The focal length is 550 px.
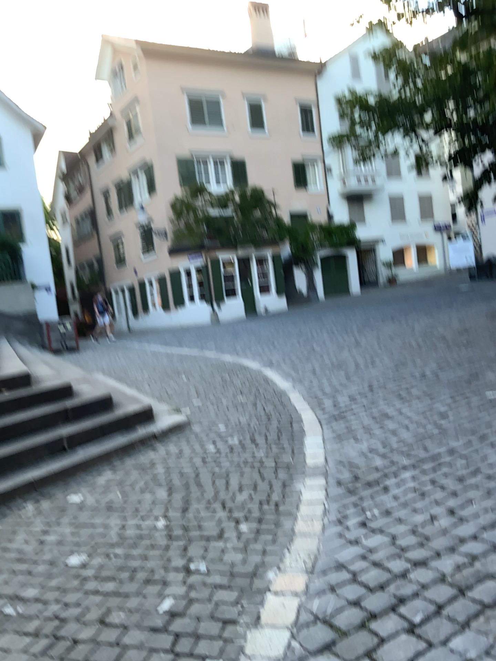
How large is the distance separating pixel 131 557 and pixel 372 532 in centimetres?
119

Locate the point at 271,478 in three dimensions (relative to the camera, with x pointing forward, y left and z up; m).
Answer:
(3.63, -0.16, -1.01)

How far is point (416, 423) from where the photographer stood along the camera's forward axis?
4473 mm

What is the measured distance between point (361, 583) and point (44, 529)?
1850 mm

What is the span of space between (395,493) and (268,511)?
73 centimetres

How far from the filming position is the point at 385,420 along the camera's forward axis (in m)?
4.64

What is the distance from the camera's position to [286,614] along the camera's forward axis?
7.01 feet

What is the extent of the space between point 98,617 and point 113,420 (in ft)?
9.15

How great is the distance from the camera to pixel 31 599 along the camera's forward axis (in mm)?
2434

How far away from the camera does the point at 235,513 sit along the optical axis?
122 inches

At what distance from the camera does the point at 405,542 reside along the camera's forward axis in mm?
2576

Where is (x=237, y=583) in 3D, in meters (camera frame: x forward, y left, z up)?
(2.38, 0.04, -1.12)

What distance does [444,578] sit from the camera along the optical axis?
2.24m

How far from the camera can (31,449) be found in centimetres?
421

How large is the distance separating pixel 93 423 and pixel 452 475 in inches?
118

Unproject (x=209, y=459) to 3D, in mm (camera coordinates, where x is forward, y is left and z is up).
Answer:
(4086, 278, -1009)

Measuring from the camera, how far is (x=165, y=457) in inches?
167
